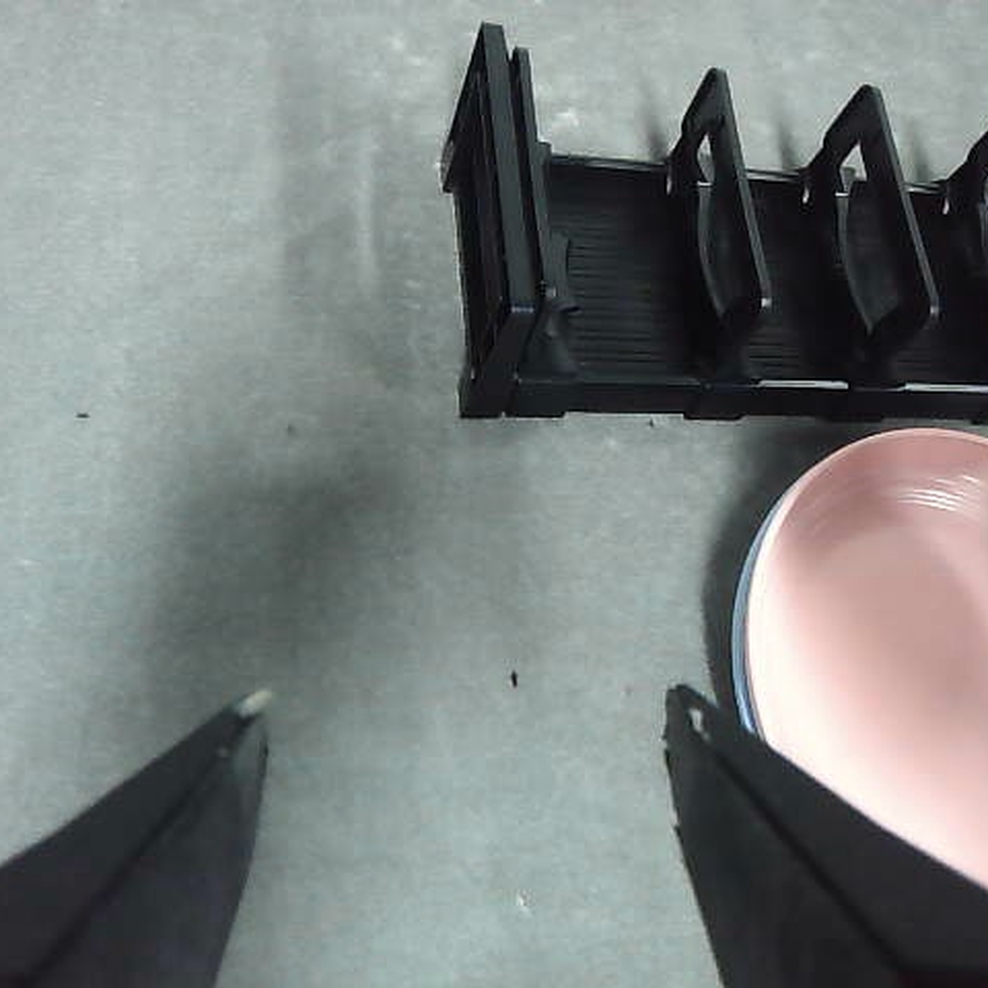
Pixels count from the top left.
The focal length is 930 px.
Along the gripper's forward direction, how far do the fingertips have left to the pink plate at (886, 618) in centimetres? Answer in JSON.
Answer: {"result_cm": 22.3}
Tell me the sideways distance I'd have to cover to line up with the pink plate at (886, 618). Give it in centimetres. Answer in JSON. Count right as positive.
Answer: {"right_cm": 16.3}
